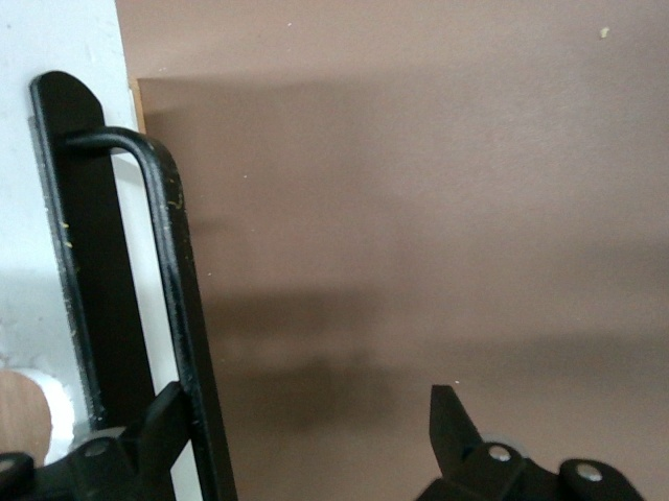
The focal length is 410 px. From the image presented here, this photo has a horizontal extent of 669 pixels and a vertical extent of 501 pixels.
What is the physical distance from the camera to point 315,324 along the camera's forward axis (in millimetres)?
293

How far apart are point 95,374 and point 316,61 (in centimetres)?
23.0

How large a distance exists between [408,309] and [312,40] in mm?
196

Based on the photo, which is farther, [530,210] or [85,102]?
[530,210]

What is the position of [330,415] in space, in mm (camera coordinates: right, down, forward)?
(-5, 119, 297)

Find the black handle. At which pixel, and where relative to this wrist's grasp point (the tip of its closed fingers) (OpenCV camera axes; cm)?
[172,303], offset (-4.5, -4.6, -2.8)

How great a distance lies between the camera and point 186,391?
141 millimetres

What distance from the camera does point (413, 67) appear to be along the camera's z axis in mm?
266

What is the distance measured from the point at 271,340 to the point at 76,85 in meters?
0.197

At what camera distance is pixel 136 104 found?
28.9 cm

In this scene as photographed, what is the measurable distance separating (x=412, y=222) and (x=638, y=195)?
0.141m

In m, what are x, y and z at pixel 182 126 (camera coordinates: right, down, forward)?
(-0.114, -0.094, 0.295)

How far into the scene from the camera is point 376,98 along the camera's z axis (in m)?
0.272

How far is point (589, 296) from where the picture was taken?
0.262m

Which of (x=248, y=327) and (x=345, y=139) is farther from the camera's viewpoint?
(x=248, y=327)

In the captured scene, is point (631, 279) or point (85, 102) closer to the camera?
point (85, 102)

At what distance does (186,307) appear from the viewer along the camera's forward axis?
138 millimetres

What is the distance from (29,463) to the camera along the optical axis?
0.101m
